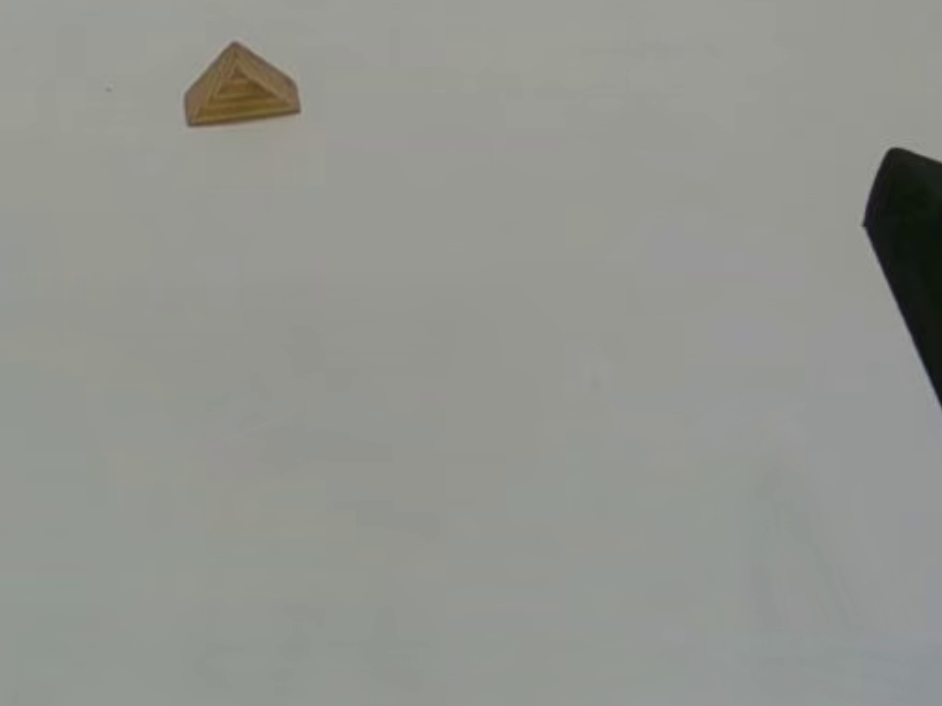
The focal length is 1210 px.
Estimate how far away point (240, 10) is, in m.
0.58
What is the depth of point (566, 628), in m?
0.32
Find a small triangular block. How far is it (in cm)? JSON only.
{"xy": [238, 92], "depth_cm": 50.3}
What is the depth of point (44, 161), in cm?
49.1
